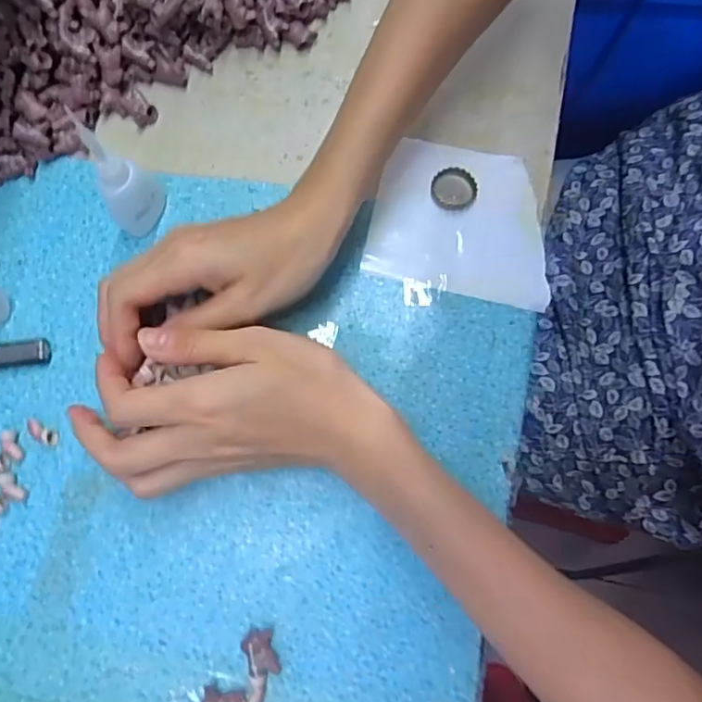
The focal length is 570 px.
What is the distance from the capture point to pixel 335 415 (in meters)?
0.270

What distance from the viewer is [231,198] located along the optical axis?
0.362m

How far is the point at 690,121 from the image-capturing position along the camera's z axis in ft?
1.660

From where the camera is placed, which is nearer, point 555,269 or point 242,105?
point 242,105

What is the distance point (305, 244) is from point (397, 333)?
0.281 feet

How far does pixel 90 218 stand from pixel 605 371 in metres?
0.419

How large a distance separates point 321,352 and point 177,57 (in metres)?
0.245

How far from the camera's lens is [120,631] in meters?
0.305

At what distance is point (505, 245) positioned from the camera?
35.8 centimetres

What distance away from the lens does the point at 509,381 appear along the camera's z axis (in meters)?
0.337

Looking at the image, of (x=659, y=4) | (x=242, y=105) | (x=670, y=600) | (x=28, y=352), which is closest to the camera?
(x=28, y=352)

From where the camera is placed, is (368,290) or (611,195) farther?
(611,195)

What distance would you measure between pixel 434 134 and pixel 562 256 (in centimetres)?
20.8

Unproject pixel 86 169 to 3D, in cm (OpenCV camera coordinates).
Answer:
(-17.3, -11.9, 36.1)

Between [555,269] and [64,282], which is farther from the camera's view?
[555,269]

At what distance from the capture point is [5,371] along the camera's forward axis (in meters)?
0.333

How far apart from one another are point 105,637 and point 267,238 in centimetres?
23.1

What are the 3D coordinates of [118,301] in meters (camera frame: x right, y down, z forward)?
(-0.119, -0.025, 0.286)

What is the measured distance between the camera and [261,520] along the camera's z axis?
320mm

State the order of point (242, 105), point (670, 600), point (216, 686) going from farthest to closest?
point (670, 600) → point (242, 105) → point (216, 686)

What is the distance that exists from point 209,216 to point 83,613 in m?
0.241

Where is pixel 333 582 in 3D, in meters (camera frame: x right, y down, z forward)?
(-0.010, 0.127, 0.314)

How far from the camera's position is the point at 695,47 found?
52.9cm
